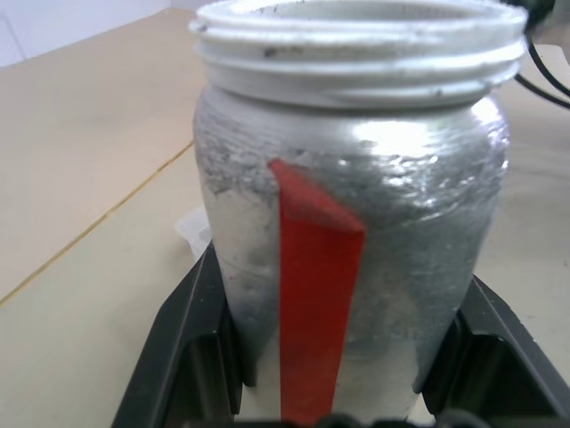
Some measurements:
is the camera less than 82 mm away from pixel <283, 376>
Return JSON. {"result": true}
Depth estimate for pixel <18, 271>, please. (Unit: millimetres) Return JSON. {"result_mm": 204}
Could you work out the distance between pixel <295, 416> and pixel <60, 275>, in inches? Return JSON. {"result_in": 7}
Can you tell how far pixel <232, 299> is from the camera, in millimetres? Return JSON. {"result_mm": 60}
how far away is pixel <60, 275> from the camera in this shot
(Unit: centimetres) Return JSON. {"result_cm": 20}
